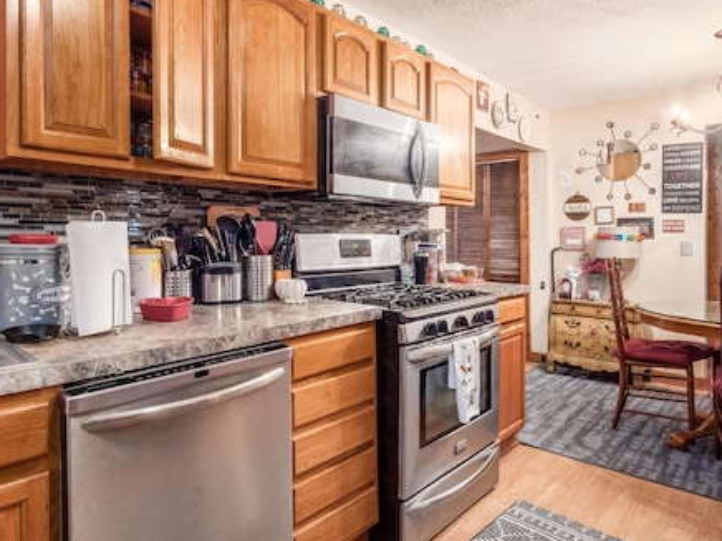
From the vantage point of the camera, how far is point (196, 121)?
5.51 feet

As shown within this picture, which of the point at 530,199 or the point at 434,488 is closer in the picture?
the point at 434,488

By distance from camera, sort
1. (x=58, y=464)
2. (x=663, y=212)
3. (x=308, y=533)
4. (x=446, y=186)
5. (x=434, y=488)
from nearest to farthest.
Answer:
(x=58, y=464) → (x=308, y=533) → (x=434, y=488) → (x=446, y=186) → (x=663, y=212)

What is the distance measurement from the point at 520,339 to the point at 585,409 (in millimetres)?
1186

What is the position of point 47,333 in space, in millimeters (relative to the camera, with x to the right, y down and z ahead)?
(-835, 166, 1312)

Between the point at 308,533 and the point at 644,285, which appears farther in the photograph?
the point at 644,285

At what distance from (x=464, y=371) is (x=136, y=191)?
149 cm

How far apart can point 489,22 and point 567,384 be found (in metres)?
2.89

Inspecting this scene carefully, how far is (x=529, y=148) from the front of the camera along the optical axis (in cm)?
469

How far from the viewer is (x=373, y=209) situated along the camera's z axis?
288 cm

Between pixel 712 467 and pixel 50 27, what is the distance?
11.4 ft

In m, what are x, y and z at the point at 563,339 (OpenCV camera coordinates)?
(1.81, 0.62, 4.49)

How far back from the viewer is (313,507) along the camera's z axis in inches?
65.5

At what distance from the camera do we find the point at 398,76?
8.33 ft

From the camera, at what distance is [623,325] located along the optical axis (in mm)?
3167

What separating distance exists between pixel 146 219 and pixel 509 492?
2064mm

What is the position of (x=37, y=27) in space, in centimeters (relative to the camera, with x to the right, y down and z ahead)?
(-89, -67, 133)

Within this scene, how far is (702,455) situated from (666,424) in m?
0.47

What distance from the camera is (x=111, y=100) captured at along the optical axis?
4.90ft

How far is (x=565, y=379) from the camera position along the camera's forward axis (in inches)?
170

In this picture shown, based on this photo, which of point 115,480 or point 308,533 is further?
point 308,533

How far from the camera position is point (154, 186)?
192 cm

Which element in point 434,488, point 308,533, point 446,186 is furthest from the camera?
point 446,186
